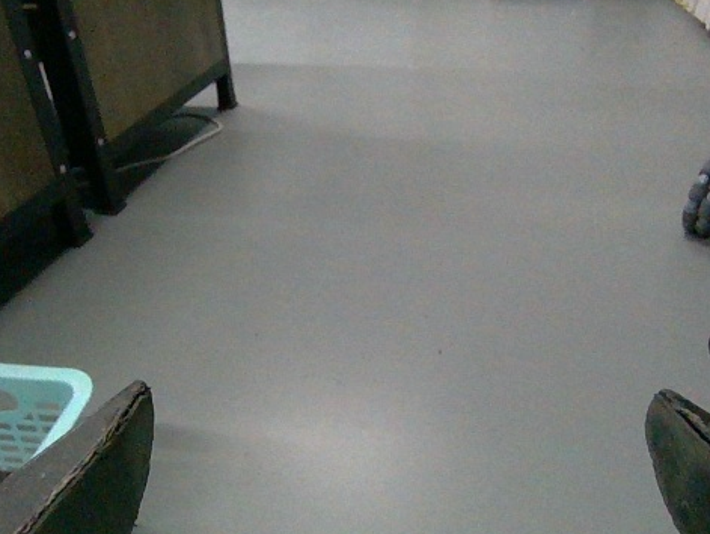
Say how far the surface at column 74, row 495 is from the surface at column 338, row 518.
Looks like 62.3 cm.
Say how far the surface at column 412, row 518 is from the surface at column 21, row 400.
Looks like 40.9 cm.
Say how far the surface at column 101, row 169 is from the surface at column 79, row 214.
Looks like 10.5 cm.
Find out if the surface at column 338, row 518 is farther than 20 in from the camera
yep
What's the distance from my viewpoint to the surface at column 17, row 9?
It's roughly 94.4 cm from the lens.
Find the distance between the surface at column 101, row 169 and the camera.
116.4 cm or so.
